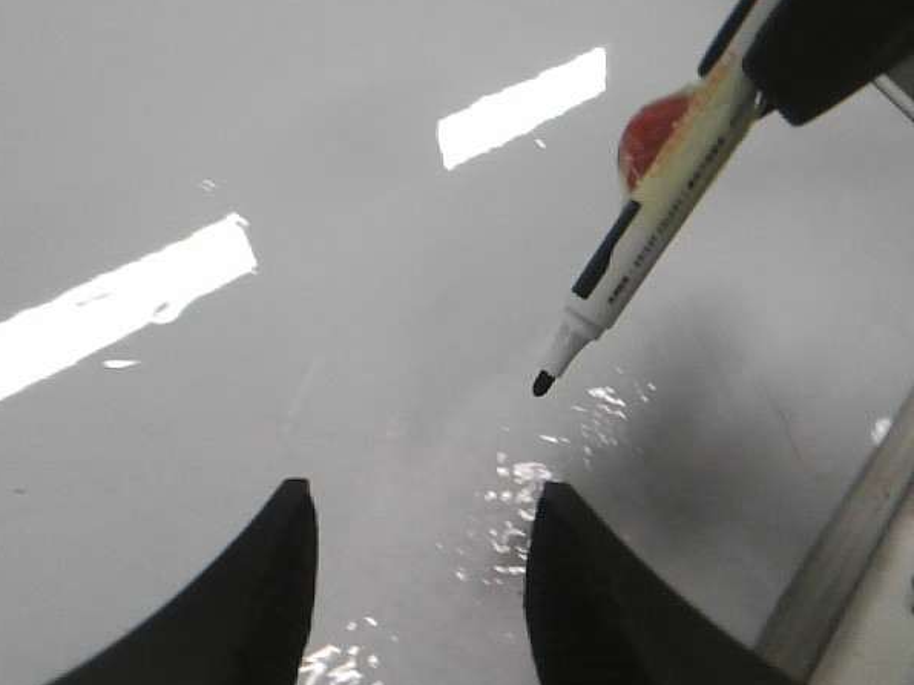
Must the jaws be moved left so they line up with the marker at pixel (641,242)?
no

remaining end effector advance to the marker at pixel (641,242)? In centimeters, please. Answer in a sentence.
The approach-axis offset between the TCP and the marker at pixel (641,242) is 8.8 cm.

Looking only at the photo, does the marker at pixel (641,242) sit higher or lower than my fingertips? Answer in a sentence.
The marker at pixel (641,242) is higher in the photo.

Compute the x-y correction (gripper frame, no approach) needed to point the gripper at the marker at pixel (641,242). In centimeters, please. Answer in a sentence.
The sideways and vertical offset from the gripper's axis to the marker at pixel (641,242) is 5.7 cm to the right and 2.3 cm up.

